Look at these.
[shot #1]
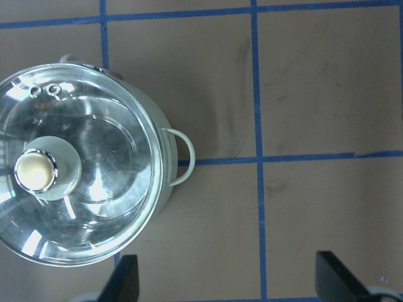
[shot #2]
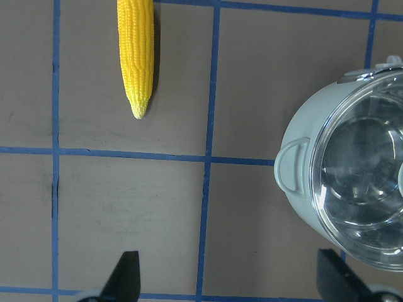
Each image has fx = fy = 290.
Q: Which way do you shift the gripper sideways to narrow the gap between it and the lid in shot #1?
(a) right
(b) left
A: (b)
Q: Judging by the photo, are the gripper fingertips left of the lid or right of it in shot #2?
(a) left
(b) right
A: (a)
